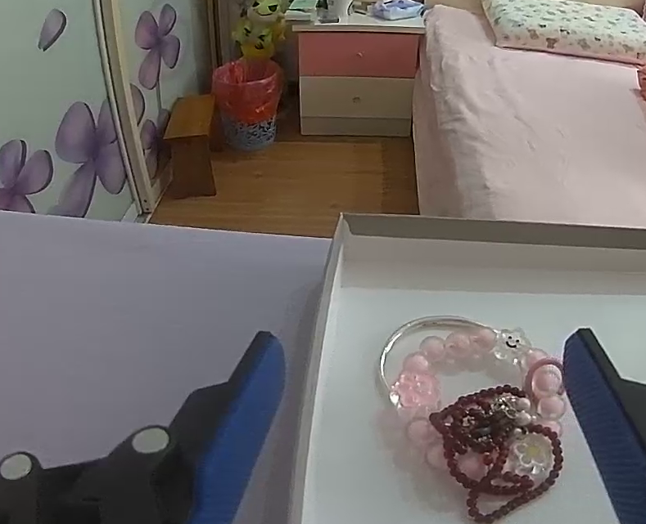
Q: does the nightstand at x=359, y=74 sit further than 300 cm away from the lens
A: No
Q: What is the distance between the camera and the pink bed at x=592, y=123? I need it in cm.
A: 106.8 cm
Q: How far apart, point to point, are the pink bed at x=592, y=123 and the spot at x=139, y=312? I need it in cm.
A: 115.5 cm
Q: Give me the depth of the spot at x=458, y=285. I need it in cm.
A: 27.7 cm
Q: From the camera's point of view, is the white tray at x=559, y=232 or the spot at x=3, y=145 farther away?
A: The spot at x=3, y=145
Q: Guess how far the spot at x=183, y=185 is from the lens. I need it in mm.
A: 1638 mm
